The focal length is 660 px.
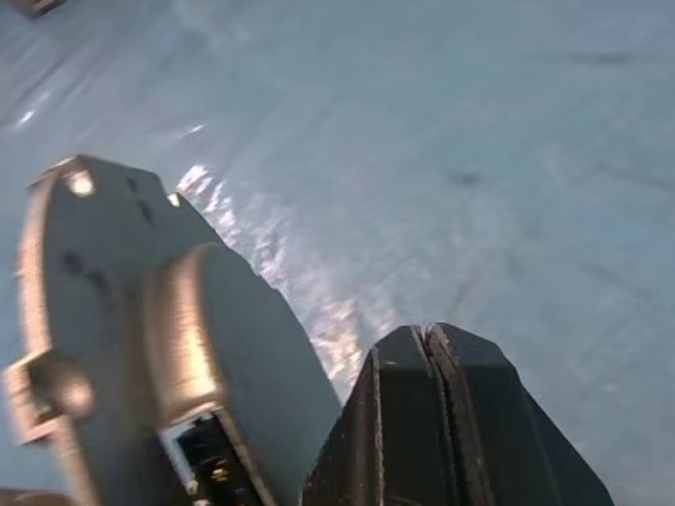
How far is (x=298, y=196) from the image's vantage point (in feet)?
0.89

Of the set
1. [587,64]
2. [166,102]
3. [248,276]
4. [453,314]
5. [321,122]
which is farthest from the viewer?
[166,102]

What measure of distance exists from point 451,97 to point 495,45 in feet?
0.10

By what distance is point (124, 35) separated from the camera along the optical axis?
0.48 meters

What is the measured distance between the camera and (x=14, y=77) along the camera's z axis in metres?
0.55

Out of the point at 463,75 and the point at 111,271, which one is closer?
the point at 111,271

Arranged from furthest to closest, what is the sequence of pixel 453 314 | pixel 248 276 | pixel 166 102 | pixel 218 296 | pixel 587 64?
pixel 166 102 → pixel 587 64 → pixel 453 314 → pixel 248 276 → pixel 218 296

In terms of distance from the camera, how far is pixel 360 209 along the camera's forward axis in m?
0.25

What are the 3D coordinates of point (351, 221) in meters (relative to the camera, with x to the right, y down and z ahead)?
(0.005, -0.011, 0.245)

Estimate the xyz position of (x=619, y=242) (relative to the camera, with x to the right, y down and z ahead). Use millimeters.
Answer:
(79, -3, 182)

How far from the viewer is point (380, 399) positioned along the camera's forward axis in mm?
74

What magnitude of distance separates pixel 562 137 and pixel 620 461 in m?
0.11

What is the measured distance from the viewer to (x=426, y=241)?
22.0cm

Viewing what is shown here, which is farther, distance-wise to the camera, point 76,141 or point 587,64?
point 76,141

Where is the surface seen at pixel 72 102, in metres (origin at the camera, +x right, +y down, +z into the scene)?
(-0.181, -0.102, 0.453)

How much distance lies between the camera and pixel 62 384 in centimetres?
7.8

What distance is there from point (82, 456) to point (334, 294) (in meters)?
0.15

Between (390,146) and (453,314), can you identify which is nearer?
(453,314)

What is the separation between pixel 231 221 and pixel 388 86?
90mm

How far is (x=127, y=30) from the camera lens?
486mm

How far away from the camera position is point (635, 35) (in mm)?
228

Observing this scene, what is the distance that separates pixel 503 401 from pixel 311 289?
0.534ft
